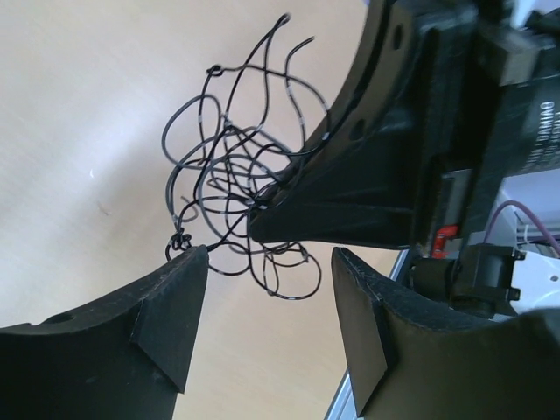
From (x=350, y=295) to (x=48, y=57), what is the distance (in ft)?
1.025

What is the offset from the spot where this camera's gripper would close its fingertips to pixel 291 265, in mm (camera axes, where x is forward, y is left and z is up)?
(249, -17, -42)

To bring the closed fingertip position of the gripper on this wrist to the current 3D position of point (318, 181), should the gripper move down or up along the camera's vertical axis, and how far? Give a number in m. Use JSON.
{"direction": "up", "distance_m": 0.030}

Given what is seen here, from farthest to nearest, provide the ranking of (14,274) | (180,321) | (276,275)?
(276,275) → (14,274) → (180,321)

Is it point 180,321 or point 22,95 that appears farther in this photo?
point 22,95

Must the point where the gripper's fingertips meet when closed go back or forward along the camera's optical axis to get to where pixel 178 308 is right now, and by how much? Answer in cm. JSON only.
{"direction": "back", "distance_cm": 4.3}

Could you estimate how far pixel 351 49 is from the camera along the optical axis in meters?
0.482

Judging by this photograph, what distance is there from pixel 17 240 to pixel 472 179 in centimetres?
30.3

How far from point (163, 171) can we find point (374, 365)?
28.7 cm

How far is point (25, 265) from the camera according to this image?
0.259m

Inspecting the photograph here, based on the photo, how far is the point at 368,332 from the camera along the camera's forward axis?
8.6 cm

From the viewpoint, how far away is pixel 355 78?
0.445ft

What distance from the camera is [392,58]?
4.30 inches

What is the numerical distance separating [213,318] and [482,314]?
0.306 meters

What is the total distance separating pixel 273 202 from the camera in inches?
6.34

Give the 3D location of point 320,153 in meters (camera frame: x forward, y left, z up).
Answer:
(0.146, -0.016, 0.026)

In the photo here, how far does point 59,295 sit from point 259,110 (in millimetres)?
266

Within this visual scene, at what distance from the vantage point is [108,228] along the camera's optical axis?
11.55 inches

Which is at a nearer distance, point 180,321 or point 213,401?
point 180,321

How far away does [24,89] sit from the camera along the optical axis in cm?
26.7

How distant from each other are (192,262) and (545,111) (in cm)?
13.2

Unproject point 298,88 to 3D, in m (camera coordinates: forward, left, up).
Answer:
(0.425, -0.020, 0.157)

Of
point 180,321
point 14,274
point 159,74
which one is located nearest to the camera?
point 180,321

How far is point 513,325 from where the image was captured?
3.8cm

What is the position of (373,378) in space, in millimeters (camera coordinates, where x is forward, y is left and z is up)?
(83, -22, -40)

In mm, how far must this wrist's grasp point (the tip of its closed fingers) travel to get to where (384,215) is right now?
55

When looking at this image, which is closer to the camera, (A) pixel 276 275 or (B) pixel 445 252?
(B) pixel 445 252
